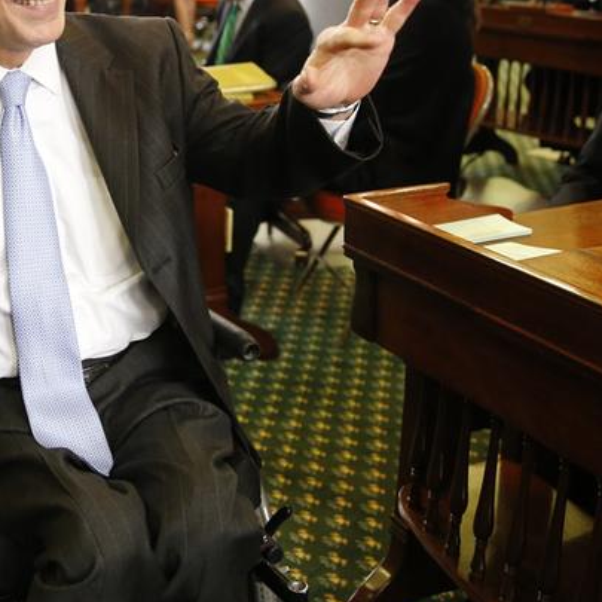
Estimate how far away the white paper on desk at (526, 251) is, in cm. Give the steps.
Edges: (486, 245), (550, 255)
Physical span ≈ 9.6 cm
Span in the image = sqrt((550 - 486)^2 + (255 - 245)^2) = 65 px
Focal length ≈ 1080 px
Depth = focal length * physical span / span in the image = 1080 * 9.6 / 65 = 159.5 cm
